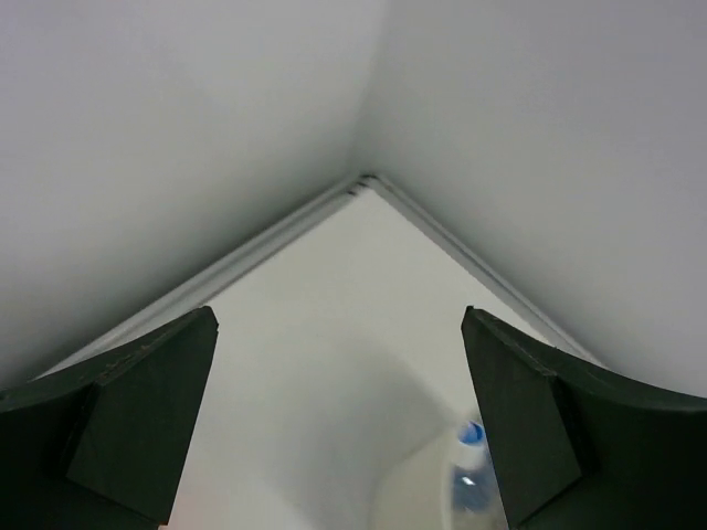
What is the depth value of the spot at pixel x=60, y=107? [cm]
around 35.0 cm

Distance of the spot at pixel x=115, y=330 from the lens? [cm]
around 53.9 cm

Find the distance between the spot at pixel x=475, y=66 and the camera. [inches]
around 21.6 in

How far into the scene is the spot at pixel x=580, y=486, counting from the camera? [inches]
around 2.9 in

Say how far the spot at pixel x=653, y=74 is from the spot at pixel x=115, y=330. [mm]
around 669 mm

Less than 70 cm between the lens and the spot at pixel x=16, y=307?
yes

